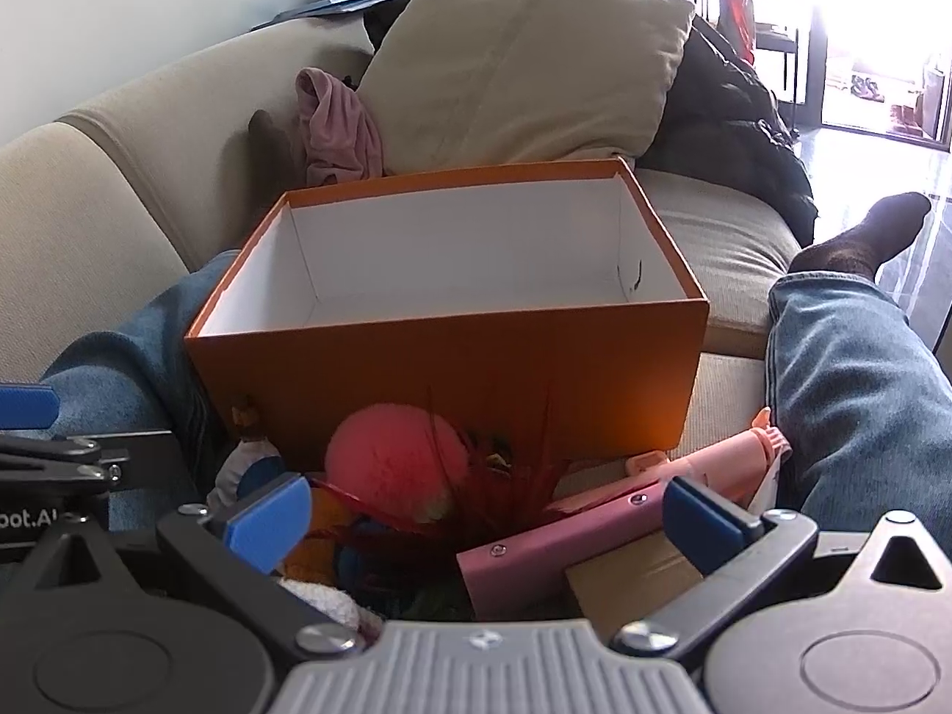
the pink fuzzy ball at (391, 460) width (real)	8.1 cm
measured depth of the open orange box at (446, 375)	32.3 cm
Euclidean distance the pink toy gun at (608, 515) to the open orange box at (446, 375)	12.4 cm
